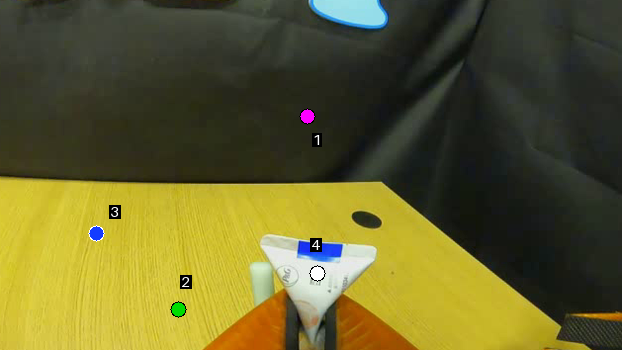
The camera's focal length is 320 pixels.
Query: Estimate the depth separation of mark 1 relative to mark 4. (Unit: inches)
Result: 18.1 in
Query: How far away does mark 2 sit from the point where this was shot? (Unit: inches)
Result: 11.8 in
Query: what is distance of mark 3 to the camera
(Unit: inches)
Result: 13.8 in
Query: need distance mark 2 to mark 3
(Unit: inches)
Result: 6.8 in
